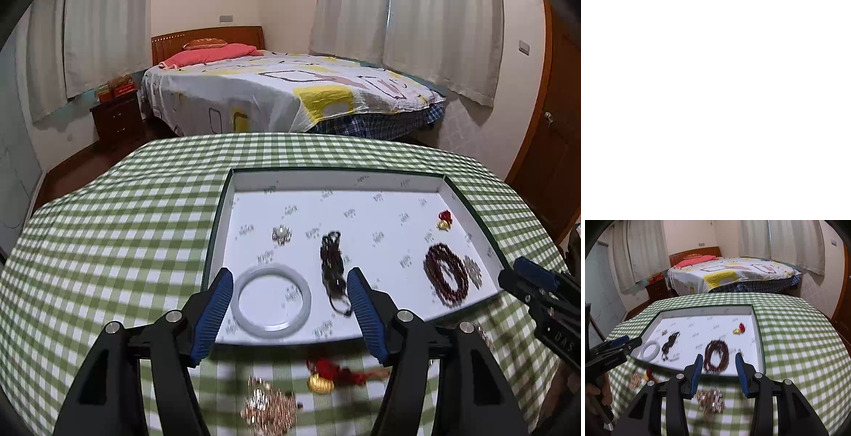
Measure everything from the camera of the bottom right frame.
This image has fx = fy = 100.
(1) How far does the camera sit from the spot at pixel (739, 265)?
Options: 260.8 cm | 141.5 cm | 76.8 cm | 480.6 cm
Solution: 76.8 cm
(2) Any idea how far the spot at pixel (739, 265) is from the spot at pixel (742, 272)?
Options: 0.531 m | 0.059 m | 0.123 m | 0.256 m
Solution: 0.256 m
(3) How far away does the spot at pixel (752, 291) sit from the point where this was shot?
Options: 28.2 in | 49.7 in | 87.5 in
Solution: 28.2 in
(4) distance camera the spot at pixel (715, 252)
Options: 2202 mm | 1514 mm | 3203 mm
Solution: 2202 mm
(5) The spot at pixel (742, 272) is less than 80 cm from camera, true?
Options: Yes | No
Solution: Yes
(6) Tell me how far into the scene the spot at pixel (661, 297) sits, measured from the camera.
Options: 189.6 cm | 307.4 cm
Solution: 189.6 cm
